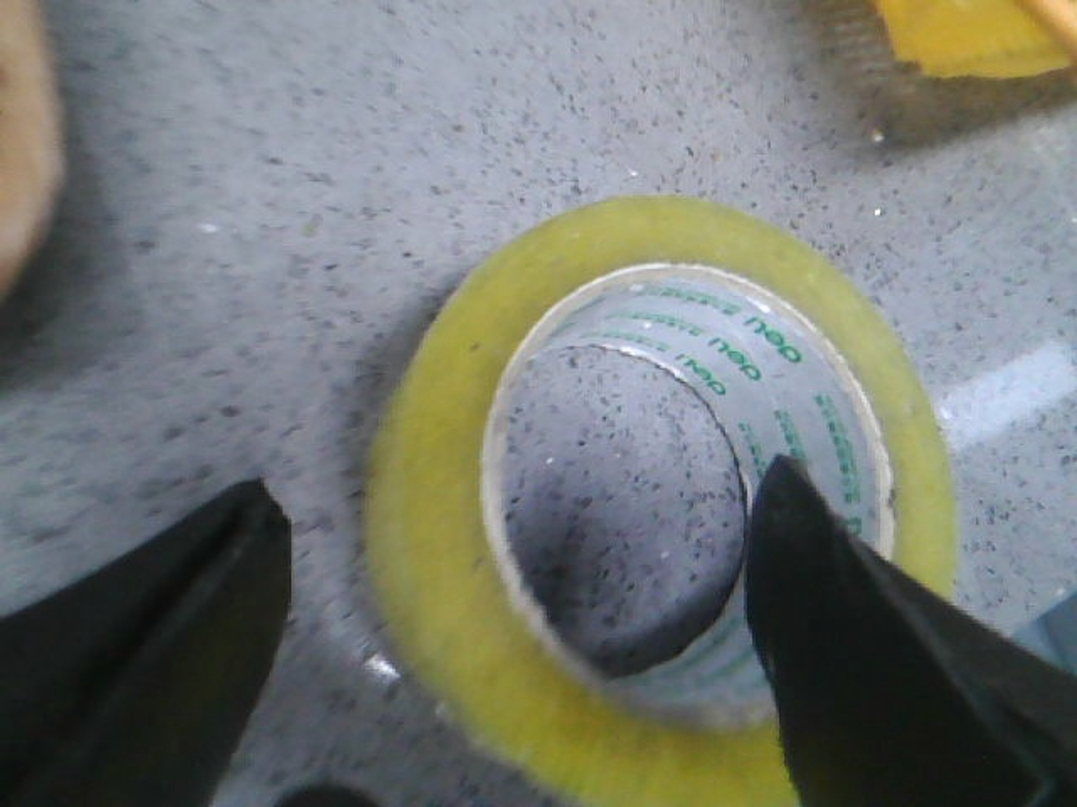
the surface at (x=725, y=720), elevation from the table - 0.048 m
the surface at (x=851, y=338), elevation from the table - 0.048 m
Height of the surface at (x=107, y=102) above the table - 0.000 m
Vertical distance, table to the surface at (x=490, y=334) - 0.048 m
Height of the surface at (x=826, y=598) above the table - 0.097 m
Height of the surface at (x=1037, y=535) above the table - 0.000 m
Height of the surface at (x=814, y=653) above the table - 0.093 m
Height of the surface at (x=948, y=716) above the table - 0.116 m
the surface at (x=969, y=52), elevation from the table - 0.039 m
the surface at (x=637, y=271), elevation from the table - 0.048 m
